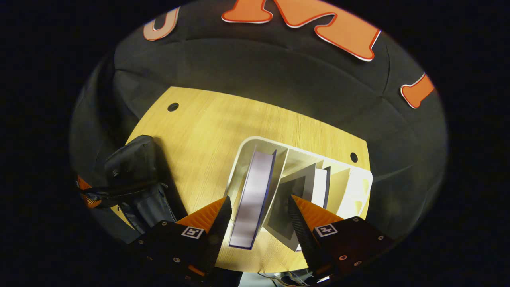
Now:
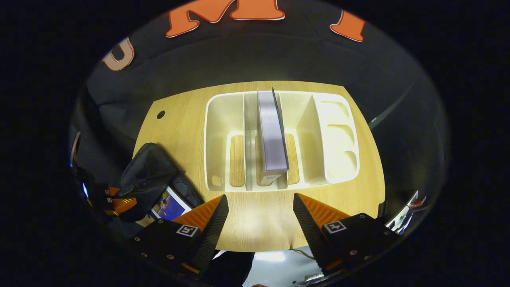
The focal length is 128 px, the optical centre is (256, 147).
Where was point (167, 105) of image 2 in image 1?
[184, 99]
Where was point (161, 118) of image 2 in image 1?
[172, 111]
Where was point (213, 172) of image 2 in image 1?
hidden
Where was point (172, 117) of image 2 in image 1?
[185, 115]
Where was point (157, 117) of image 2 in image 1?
[169, 108]
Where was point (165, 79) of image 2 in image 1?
[193, 69]
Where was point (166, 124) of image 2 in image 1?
[176, 120]
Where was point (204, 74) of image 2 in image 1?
[239, 82]
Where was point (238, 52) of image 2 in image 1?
[291, 74]
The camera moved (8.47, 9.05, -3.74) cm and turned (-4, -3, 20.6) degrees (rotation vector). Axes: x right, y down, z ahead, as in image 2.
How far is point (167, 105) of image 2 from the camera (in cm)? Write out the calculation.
In image 1: (184, 99)
Lens distortion: too large to triangulate
Depth by eye ≈ 51.1 cm
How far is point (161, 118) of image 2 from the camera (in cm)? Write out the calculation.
In image 1: (172, 111)
Lens distortion: too large to triangulate
Depth by eye ≈ 48.1 cm
